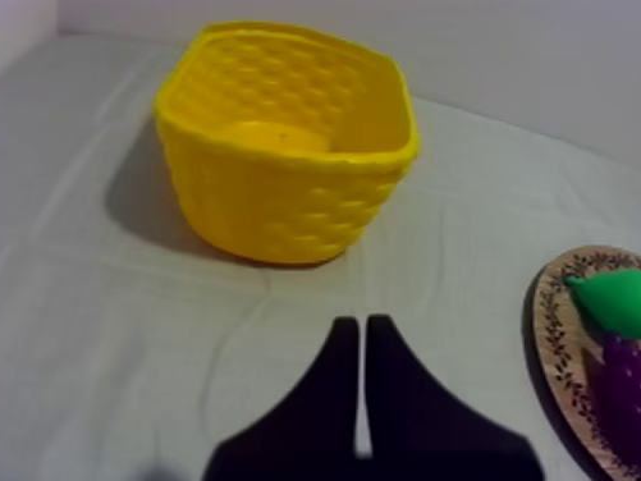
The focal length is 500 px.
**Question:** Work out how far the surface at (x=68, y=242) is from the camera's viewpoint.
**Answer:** ~366mm

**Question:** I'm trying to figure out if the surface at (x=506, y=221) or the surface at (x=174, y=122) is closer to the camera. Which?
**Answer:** the surface at (x=174, y=122)

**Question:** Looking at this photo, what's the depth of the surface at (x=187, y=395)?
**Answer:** ~291mm

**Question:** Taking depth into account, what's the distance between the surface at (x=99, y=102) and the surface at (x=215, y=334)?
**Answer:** ~368mm

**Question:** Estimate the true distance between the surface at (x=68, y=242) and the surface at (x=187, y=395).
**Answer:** ~171mm

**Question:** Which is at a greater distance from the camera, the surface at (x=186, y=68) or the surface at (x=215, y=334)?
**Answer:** the surface at (x=186, y=68)

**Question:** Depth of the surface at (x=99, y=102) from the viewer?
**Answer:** ~541mm

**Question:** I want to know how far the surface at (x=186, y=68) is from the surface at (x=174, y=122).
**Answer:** ~103mm

